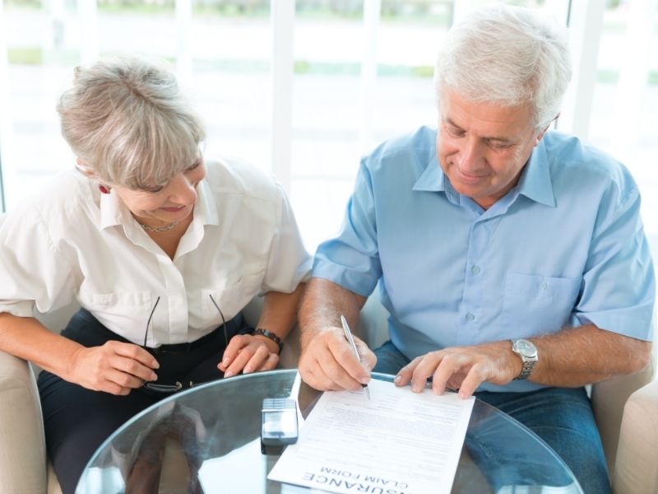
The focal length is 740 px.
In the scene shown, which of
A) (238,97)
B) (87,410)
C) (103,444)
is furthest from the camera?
(238,97)

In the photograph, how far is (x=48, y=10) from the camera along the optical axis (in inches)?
95.4

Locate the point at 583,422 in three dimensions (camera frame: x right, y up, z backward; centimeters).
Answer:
(55, -38, -160)

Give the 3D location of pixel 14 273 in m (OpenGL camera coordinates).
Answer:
(-0.67, -0.06, -1.57)

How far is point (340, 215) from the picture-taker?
295 cm

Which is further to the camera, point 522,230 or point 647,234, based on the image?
point 647,234

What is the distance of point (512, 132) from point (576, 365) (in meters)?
0.51

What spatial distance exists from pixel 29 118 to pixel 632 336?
226 centimetres

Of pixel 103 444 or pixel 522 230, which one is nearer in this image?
pixel 103 444

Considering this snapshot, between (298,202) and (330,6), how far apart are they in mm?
829

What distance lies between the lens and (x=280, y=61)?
2.28 m

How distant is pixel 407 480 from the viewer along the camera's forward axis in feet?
3.80

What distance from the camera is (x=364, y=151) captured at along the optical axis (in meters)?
2.62

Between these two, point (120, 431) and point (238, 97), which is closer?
point (120, 431)

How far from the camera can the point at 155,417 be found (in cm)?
140

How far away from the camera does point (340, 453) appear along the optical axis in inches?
48.1

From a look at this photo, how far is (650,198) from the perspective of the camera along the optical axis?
11.9 feet

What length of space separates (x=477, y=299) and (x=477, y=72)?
53cm

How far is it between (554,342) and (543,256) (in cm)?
20

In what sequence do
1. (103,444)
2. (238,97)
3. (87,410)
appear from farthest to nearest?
(238,97)
(87,410)
(103,444)

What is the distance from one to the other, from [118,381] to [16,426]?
21cm

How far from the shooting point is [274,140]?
239 cm

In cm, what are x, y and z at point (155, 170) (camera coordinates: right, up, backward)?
(-32, 14, -139)
